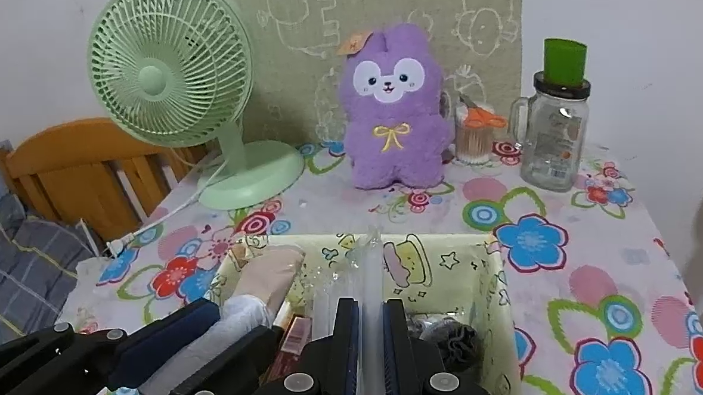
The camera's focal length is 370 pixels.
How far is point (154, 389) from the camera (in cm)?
10.1
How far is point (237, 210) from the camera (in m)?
0.481
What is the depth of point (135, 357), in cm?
10.4
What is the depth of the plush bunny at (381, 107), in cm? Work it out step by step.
Actual span ≈ 12.1 cm
Edge pixels: (345, 111), (439, 103)
Apparent span = √((439 − 345)² + (111 − 103)²) = 94 px
Distance from the camera = focal length × actual span ÷ apparent span = 370 × 12.1 ÷ 94 = 47.6 cm
